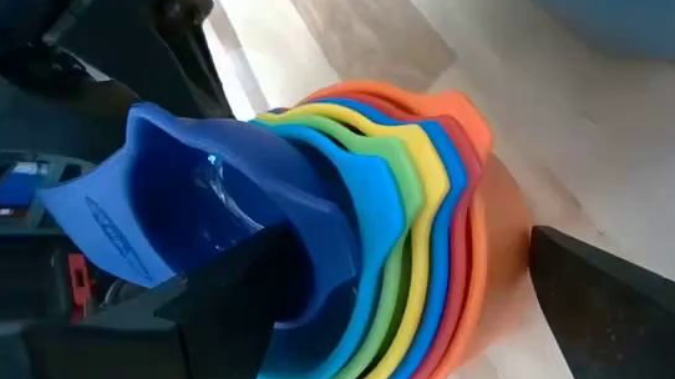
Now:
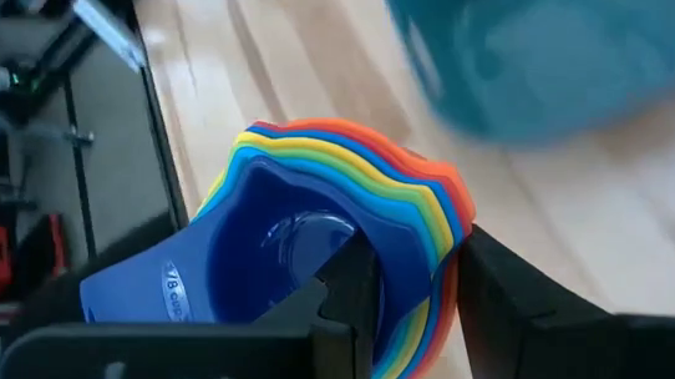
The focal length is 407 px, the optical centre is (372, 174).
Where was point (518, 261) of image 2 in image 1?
on the gripper
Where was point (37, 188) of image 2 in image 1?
hidden
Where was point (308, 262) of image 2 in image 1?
moved
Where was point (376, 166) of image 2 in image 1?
moved
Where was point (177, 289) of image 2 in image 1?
moved
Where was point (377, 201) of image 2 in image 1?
moved
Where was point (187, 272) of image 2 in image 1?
moved
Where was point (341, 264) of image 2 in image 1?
on the gripper
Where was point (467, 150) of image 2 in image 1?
[568, 34]
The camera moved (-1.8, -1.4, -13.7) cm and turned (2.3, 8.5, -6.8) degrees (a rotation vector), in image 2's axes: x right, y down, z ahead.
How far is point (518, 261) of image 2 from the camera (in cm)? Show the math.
Same point in image 1: it moves with the camera, so can't triangulate
Depth ~ 8.2 cm
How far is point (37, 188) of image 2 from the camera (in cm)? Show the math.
Same point in image 1: hidden, so can't triangulate
Depth ~ 207.2 cm
